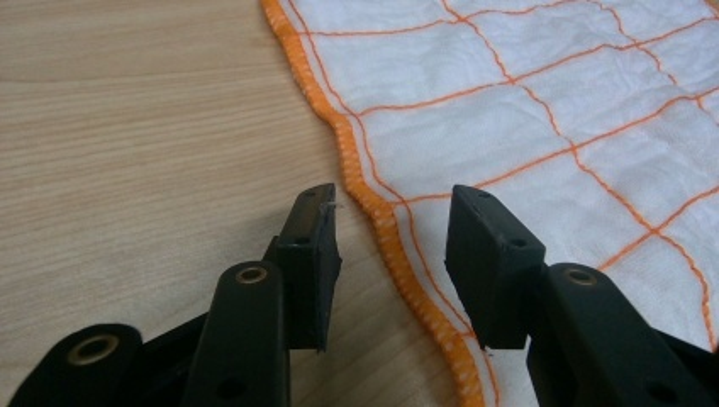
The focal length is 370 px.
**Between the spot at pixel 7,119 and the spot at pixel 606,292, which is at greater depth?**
The spot at pixel 7,119

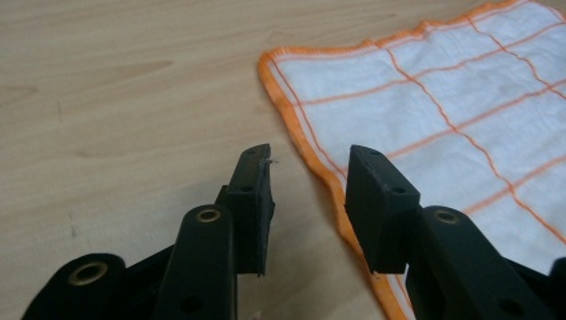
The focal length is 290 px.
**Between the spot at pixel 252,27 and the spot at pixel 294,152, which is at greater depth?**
The spot at pixel 252,27

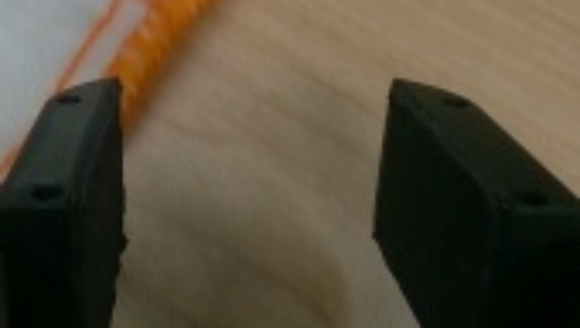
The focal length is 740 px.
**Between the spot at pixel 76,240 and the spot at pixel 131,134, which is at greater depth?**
The spot at pixel 131,134

